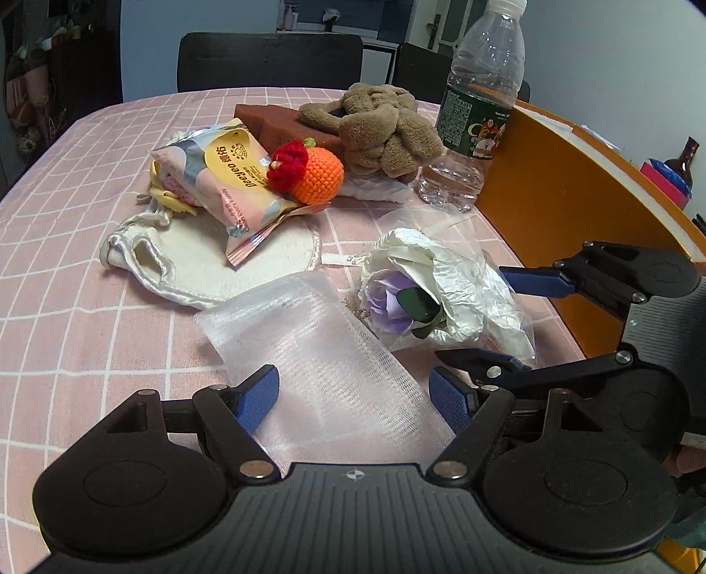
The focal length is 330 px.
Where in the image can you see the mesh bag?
(318,353)

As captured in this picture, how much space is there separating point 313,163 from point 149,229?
12.7 cm

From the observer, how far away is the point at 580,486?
0.05 meters

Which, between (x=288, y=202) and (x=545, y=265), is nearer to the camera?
(x=288, y=202)

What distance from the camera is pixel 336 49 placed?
0.59 meters

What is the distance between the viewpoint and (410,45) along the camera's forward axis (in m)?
0.66

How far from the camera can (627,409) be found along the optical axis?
0.09 meters

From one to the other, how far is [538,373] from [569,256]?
0.15 metres

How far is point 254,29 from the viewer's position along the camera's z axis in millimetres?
1308

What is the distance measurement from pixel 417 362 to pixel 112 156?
415 millimetres

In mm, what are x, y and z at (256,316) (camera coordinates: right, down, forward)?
(-53, 11, 173)

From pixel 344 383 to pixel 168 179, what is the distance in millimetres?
208

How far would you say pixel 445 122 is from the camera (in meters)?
0.27

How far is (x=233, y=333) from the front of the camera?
16.8cm

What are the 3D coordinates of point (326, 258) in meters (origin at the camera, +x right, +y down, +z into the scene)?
(-0.019, -0.027, 0.235)

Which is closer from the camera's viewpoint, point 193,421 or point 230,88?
point 193,421

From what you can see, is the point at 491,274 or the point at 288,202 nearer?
the point at 491,274

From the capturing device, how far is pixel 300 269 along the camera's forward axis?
0.22 meters
